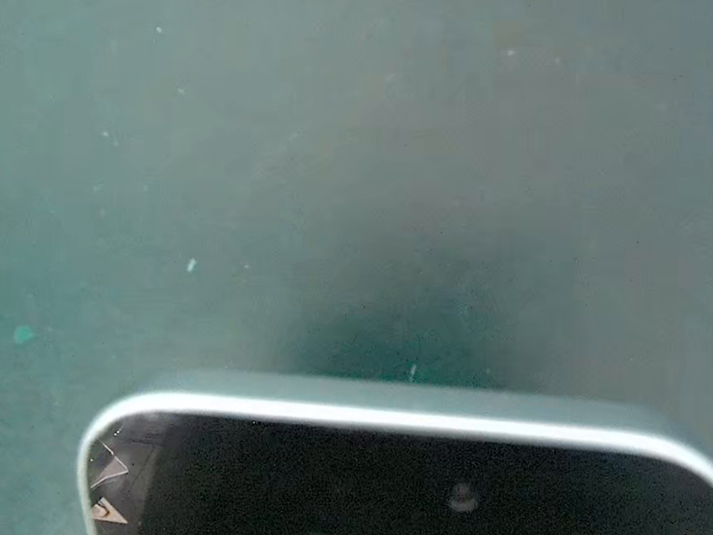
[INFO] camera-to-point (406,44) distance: 11 cm
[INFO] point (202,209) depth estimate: 12 cm
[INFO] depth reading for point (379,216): 11 cm
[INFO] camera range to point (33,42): 12 cm
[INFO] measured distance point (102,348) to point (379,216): 6 cm
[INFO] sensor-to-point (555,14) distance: 11 cm
